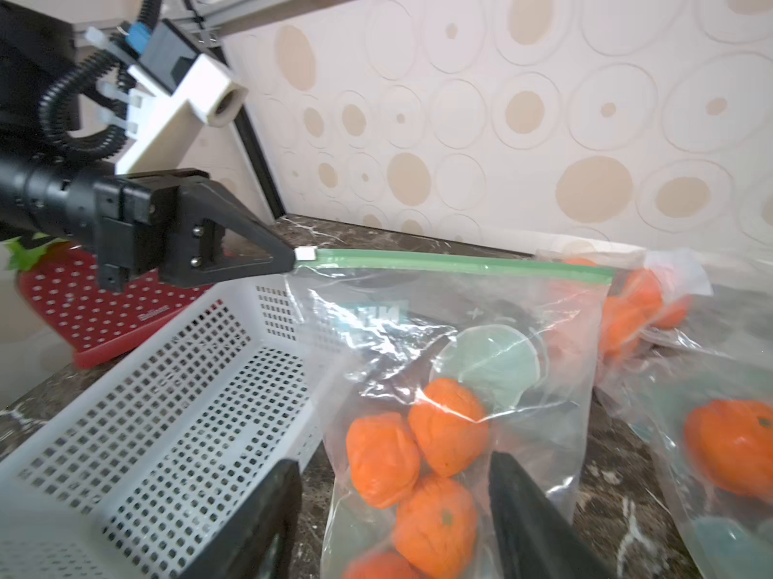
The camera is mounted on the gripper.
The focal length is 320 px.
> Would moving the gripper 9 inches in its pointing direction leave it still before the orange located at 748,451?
no
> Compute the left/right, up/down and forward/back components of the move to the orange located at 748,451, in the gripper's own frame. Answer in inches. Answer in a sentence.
It's 10.7 inches to the right, 5.1 inches down and 4.4 inches forward.
